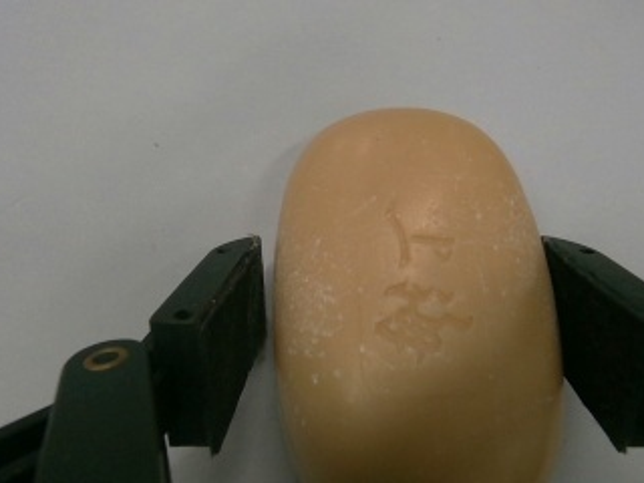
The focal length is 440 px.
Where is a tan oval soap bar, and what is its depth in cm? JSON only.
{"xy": [419, 343], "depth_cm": 6.8}
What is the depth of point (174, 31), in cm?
13.8
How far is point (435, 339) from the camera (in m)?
0.068
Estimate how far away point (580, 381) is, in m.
0.079
